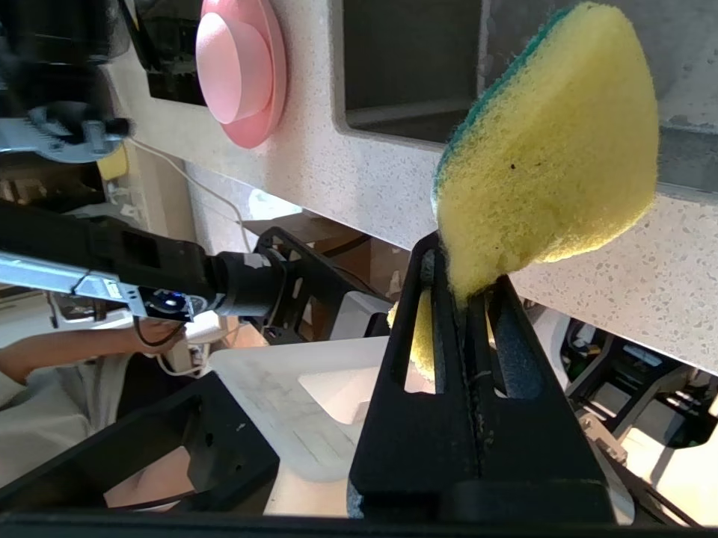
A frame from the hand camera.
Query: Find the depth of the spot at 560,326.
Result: approximately 42.1 in
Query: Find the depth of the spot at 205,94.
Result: approximately 24.4 in
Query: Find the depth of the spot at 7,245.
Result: approximately 16.9 in
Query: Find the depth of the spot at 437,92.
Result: approximately 22.9 in
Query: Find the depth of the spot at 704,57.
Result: approximately 15.6 in
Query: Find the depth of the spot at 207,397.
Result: approximately 12.5 in
